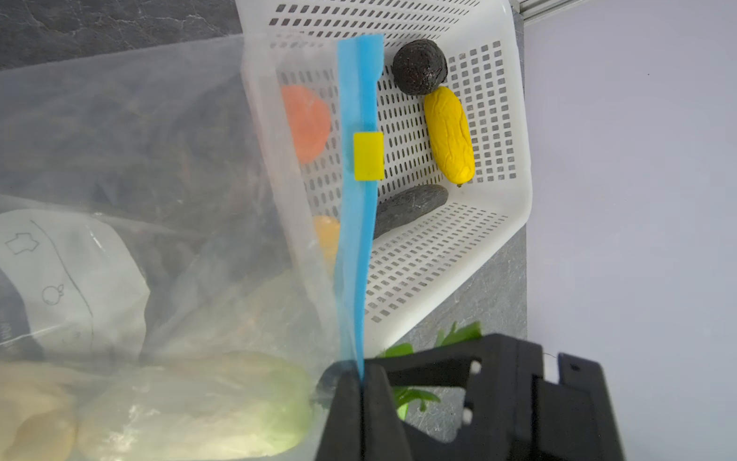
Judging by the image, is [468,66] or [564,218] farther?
[564,218]

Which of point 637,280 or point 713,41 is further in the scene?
point 637,280

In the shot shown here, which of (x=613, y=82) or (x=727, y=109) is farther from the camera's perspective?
(x=613, y=82)

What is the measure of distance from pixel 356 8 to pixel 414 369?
0.856 ft

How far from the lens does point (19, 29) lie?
17.1 centimetres

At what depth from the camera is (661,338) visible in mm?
618

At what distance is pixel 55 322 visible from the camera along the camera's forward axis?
0.180m

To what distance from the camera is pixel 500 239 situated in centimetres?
37.1

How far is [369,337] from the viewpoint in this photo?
0.241m

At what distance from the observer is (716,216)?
544 mm

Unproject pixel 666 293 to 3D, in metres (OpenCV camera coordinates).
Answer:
(0.533, 0.104, 0.601)

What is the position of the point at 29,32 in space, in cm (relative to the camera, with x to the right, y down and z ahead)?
(-20.3, -11.0, 17.3)

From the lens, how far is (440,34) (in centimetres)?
38.5

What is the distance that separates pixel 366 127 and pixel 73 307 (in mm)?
214

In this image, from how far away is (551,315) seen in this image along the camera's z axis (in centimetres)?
73.3

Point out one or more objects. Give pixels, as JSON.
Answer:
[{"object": "zip-top bag", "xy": [93, 150]}]

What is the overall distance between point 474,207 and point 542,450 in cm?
36.2

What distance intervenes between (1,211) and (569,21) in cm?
85.5
